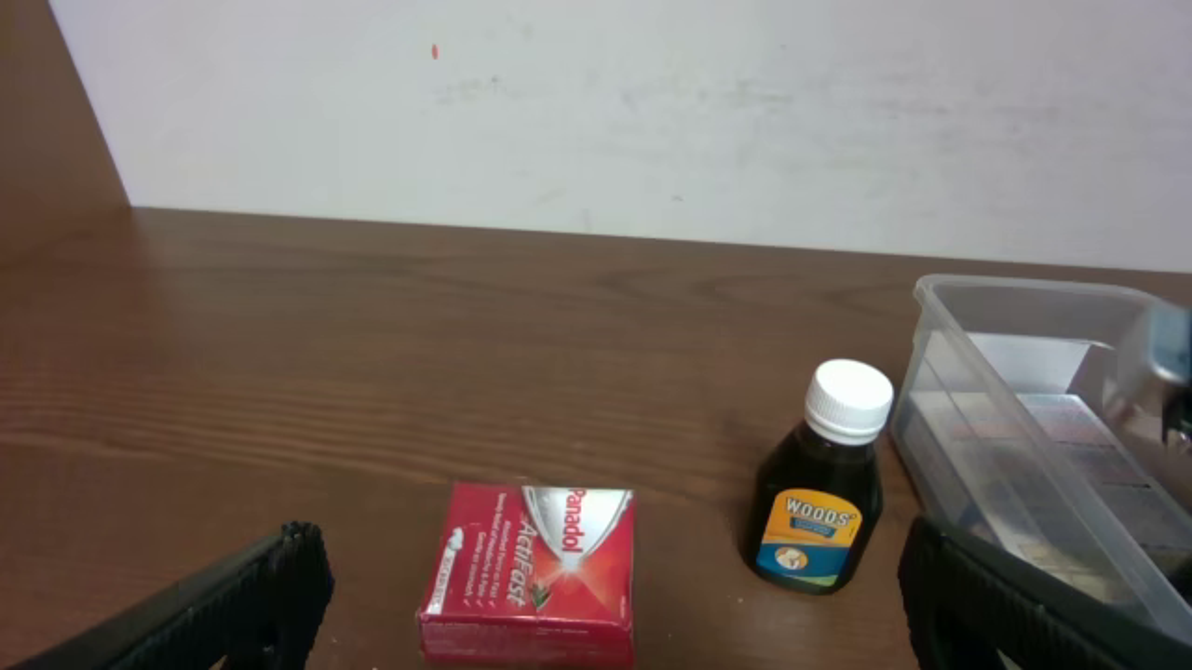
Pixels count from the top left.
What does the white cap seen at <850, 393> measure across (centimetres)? 2.9 centimetres wide.
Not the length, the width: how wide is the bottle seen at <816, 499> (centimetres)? Best guess: 4.8 centimetres.
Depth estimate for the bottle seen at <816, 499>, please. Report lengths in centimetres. 24.8 centimetres or so.
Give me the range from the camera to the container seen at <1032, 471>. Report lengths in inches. That's 9.9 inches.
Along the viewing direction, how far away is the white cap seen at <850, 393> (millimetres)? Approximately 229 millimetres.
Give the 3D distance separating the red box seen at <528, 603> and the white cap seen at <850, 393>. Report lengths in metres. Looks like 0.149 metres.
